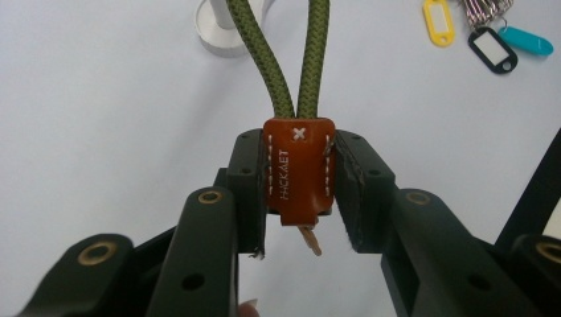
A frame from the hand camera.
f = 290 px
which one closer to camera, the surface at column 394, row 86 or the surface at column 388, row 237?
surface at column 388, row 237
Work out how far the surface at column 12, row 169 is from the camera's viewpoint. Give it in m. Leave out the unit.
0.237
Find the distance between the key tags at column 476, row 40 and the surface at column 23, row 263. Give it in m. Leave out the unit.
0.422
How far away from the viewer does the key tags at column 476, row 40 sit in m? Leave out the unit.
0.252
